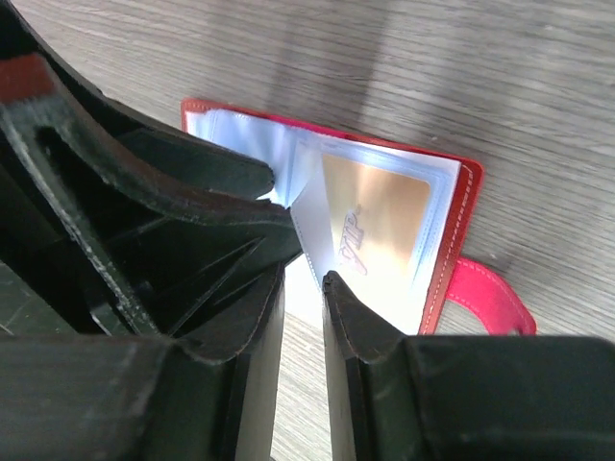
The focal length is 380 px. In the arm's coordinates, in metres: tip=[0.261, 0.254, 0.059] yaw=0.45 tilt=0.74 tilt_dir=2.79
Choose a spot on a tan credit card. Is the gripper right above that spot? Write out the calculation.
Tan credit card: pixel (377, 206)
Going straight down, the gripper lands at: (347, 243)
Gap right in the picture ≈ 0.014 m
Gap up in the picture ≈ 0.021 m
Picture right, in the arm's axes = (cos(yaw), sin(yaw)) = (cos(0.45), sin(0.45)) = (0.900, 0.435)
Picture up, in the arm's axes = (-sin(yaw), cos(yaw)) = (-0.435, 0.900)
Move = gap right · picture right + gap up · picture up = 0.014 · (0.900, 0.435) + 0.021 · (-0.435, 0.900) = (0.003, 0.025) m
Target = tip + move = (0.261, 0.254) + (0.003, 0.025) = (0.264, 0.279) m
Distance to move = √(0.003² + 0.025²) = 0.025 m
Lined up (within 0.02 m)? 0.025 ≥ 0.02, so no
